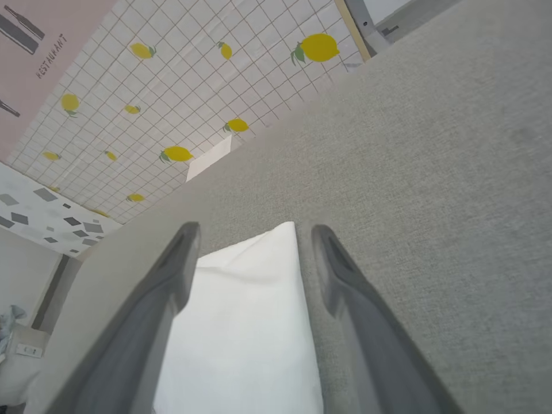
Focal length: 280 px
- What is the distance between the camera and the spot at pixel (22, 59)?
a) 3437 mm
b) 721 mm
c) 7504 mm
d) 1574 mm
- b) 721 mm
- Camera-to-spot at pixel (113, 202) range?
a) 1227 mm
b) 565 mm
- a) 1227 mm
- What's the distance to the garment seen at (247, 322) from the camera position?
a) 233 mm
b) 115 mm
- a) 233 mm
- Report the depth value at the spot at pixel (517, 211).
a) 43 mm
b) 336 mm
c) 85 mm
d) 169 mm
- d) 169 mm
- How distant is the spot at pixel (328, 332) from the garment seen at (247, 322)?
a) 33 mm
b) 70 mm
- b) 70 mm
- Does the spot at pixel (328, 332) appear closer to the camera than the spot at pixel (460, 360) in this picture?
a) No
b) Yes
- a) No
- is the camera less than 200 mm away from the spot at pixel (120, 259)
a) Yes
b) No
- b) No
